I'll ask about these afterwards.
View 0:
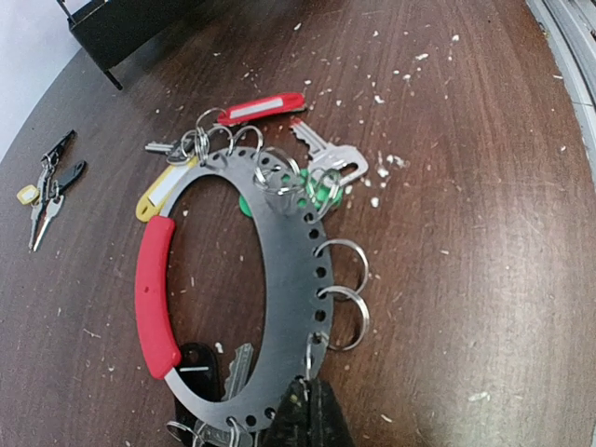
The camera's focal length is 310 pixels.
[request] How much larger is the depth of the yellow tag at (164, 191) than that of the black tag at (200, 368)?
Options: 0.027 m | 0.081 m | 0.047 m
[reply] 0.047 m
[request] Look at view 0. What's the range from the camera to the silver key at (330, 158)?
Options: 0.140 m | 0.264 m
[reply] 0.140 m
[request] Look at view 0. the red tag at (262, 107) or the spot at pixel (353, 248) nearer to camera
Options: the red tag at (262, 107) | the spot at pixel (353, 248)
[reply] the spot at pixel (353, 248)
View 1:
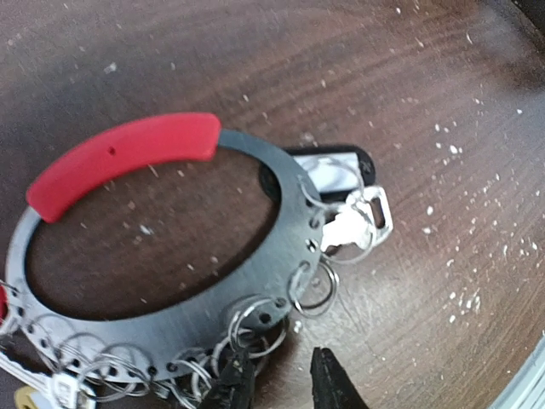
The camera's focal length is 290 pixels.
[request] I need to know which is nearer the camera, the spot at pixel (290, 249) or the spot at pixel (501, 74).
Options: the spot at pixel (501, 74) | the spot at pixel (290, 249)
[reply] the spot at pixel (290, 249)
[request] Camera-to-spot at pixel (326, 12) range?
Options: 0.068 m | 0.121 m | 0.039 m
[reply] 0.121 m
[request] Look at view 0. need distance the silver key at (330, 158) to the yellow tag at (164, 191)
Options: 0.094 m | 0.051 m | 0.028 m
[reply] 0.094 m
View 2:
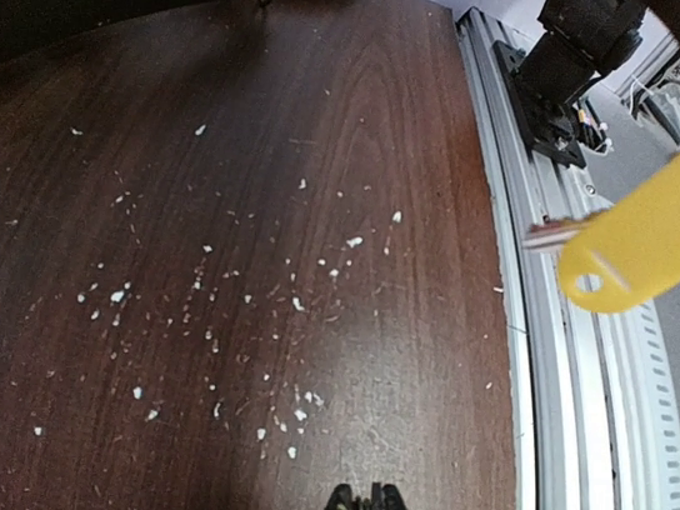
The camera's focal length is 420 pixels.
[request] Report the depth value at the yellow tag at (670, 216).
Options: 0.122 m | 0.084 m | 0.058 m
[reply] 0.058 m
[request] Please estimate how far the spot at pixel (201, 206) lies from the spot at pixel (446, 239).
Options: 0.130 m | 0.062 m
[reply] 0.130 m
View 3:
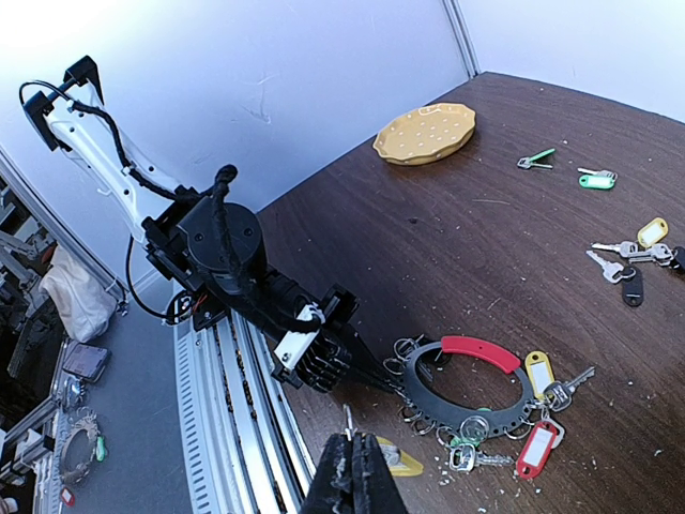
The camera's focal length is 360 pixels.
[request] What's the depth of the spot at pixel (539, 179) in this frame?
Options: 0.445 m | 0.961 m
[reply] 0.445 m
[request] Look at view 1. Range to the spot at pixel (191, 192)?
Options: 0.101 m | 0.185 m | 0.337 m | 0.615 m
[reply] 0.101 m
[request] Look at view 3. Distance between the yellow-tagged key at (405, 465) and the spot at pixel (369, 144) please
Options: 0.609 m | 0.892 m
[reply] 0.609 m
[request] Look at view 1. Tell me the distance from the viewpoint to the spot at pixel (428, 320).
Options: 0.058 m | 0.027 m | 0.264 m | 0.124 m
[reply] 0.124 m
